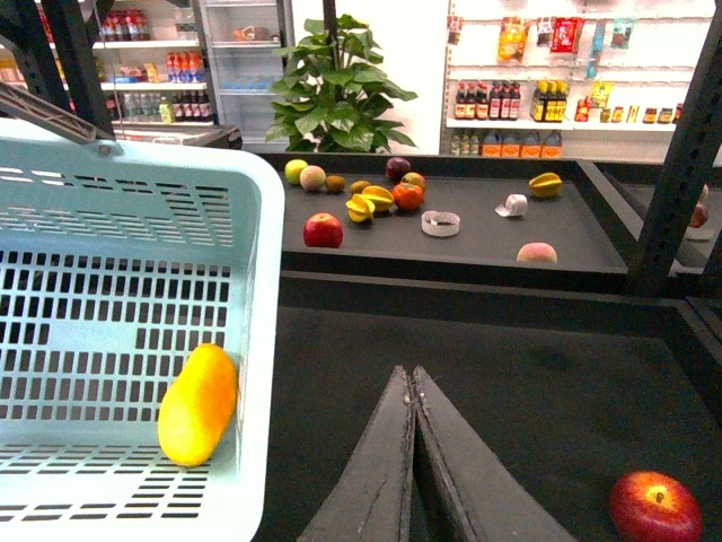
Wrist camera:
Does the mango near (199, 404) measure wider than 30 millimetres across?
yep
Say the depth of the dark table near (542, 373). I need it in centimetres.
about 70.7 centimetres
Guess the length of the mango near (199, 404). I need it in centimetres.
about 10.6 centimetres
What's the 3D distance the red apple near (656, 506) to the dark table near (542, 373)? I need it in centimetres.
about 26.7 centimetres
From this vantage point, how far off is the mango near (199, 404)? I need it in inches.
about 15.6 inches
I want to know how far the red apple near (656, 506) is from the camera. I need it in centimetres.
about 45.3 centimetres
